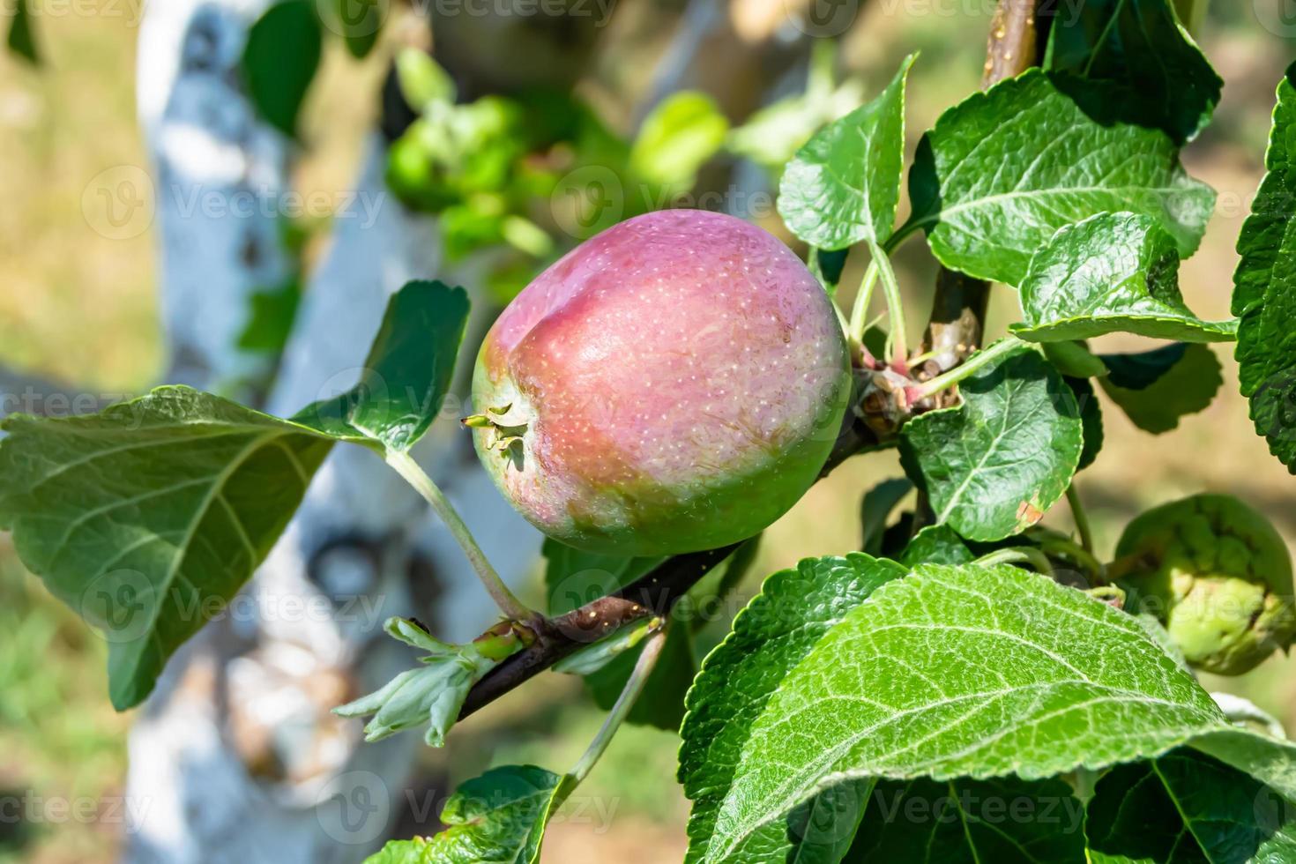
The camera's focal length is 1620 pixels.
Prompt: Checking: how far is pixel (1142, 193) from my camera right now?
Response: about 28.4 cm

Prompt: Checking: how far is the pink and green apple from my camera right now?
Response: about 24.3 cm

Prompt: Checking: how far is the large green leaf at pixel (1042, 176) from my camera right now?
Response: about 28.8 cm

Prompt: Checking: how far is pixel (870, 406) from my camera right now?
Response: about 27.6 cm

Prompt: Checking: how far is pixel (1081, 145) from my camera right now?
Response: about 28.5 cm

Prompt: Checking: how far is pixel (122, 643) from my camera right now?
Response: about 32.0 cm

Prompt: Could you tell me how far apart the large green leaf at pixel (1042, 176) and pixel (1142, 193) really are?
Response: about 1.7 cm

